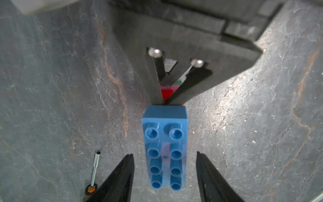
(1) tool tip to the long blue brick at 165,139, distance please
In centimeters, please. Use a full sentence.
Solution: The long blue brick at 165,139 sits 2.6 centimeters from the gripper's fingertips.
